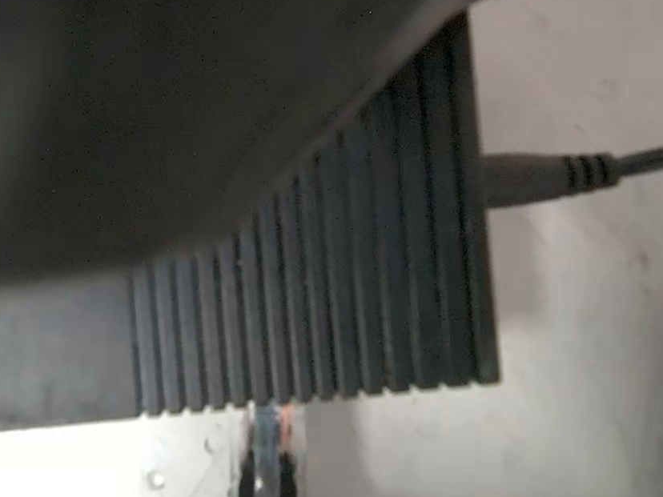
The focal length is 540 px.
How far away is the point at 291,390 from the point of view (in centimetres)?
7.4

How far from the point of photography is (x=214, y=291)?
2.84 inches

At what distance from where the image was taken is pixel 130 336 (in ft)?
0.231

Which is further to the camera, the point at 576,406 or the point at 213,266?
the point at 576,406

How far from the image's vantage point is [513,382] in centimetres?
10.5

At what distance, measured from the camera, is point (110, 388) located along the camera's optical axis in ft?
0.230

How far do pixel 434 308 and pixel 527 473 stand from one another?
0.049 metres

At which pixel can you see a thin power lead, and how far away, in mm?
(548,174), 102 mm

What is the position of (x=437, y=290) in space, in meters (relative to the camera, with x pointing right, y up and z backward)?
(0.014, -0.005, -0.076)

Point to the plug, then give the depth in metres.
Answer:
[267,494], 0.082 metres

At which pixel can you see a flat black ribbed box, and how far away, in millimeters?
(332, 304), 73 millimeters

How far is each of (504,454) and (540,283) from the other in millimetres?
30

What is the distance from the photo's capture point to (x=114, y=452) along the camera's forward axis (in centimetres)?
9.4

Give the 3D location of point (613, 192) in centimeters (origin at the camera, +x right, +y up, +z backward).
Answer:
(5.1, 1.0, -10.7)

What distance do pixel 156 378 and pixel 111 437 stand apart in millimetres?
33

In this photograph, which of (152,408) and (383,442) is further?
(383,442)

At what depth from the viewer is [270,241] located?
72 millimetres

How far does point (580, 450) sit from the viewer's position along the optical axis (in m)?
0.107
